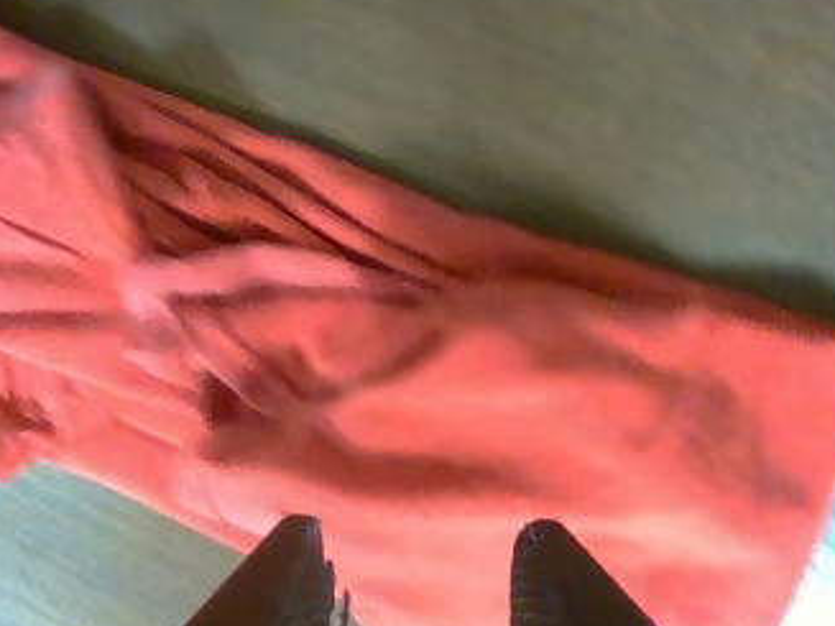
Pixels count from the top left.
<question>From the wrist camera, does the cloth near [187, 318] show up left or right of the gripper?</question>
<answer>Left.</answer>
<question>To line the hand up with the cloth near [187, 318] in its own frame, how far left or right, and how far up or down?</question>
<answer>Left 77 mm and down 63 mm.</answer>
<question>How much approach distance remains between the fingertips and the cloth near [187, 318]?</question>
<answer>Approx. 170 mm.</answer>
